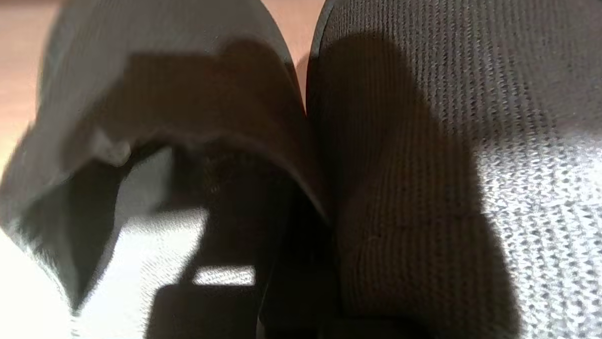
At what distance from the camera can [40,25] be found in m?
0.359

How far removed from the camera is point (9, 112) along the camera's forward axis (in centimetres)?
35.5

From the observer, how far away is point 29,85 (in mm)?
358

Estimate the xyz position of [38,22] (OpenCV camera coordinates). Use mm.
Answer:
(-293, -164, 359)

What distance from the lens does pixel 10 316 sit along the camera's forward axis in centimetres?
35.8

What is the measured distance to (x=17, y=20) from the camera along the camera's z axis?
1.168 ft

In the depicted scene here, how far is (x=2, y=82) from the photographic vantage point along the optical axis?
354 mm

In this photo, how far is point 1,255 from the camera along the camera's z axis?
0.355m

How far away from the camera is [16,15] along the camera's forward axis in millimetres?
356
